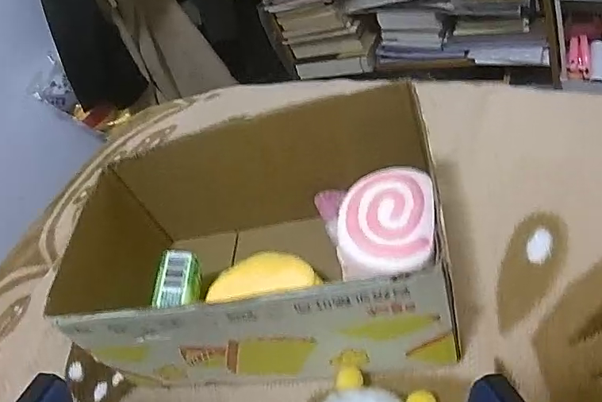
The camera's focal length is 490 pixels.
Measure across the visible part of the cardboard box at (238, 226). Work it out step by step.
True span ≈ 17.5 cm
Edges: (225, 122), (258, 379)
Span in the image = √((258 - 225)² + (379 - 122)²) = 259 px
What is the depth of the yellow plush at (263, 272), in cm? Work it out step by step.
True span ≈ 6.9 cm
Edges: (214, 281), (310, 265)
Span in the image = √((310 - 214)² + (281 - 265)²) = 97 px
Distance = focal length × true span / span in the image = 490 × 6.9 / 97 = 34.9 cm
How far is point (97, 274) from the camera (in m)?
0.343
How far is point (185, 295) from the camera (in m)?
0.325
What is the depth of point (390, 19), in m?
1.039
